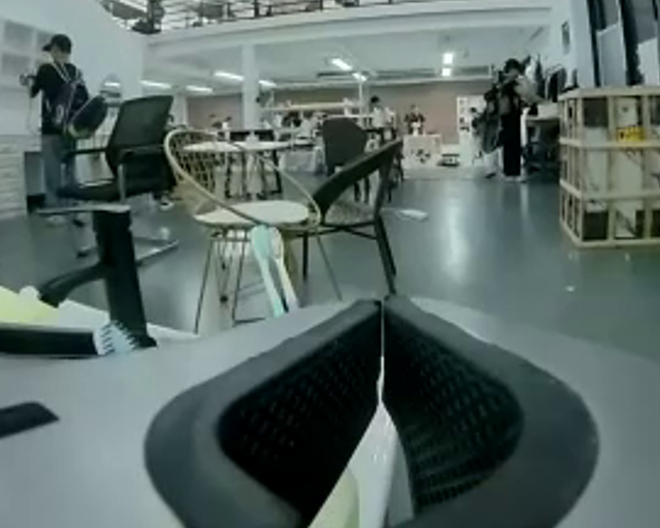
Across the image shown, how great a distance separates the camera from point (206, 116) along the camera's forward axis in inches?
240.86

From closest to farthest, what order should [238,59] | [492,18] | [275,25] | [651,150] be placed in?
[651,150], [492,18], [275,25], [238,59]

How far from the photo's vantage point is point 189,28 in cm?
527.5

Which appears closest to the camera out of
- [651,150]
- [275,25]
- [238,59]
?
[651,150]

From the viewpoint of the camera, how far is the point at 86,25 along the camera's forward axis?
3.417 meters

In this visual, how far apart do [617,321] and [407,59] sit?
5707 millimetres

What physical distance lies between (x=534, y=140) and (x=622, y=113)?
2.527 meters

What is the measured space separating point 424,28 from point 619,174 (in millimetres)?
4056

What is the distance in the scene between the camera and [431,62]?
214.86 inches

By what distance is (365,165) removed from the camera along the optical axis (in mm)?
1259

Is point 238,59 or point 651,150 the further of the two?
point 238,59

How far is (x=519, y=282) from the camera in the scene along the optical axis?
156.9 cm

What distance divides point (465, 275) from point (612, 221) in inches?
34.41

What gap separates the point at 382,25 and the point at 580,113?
4.078 m

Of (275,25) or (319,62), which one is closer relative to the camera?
(275,25)

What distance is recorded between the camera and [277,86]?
234.02 inches

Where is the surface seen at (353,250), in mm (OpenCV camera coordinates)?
(131, -73, 2172)

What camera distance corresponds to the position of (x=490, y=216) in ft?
8.435

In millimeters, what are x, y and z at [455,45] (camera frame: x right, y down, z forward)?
(1981, -3370, 4882)

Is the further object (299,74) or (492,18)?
(299,74)

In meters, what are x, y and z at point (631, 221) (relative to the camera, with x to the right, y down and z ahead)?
(1.583, -0.104, 1.613)

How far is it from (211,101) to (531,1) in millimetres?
5544

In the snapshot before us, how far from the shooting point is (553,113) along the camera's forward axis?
307.0 centimetres
